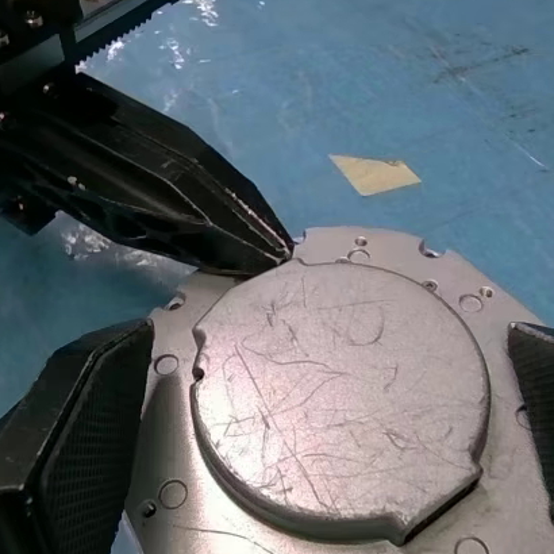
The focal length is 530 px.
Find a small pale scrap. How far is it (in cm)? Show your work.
Pixel: (370, 174)
Edge pixels: (344, 174), (420, 181)
Apparent size = sqrt((420 - 344)^2 + (181 - 174)^2) = 76 px
True size ≈ 2.8 cm
Distance from the camera = focal length * true size / apparent size = 530 * 2.8 / 76 = 19.5 cm
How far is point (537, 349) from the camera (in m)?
0.09
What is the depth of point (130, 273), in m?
0.18
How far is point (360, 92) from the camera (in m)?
0.24
